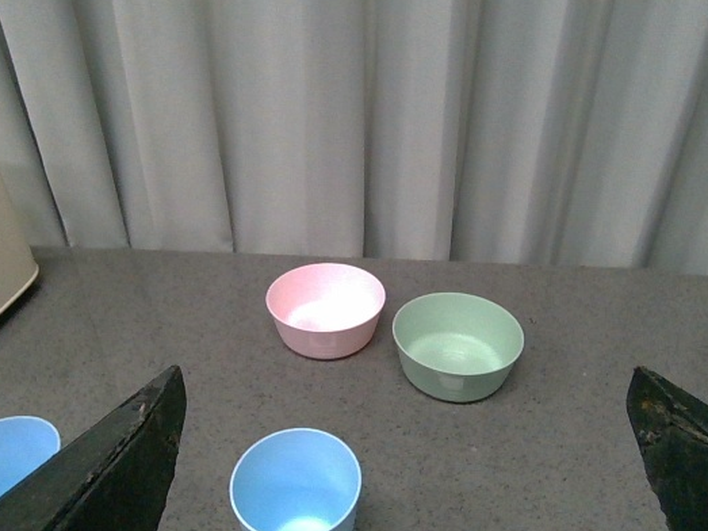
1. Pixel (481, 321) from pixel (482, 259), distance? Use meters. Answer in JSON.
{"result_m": 0.21}
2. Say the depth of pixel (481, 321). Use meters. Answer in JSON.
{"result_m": 0.54}
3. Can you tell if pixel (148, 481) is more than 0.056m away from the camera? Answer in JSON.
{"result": true}
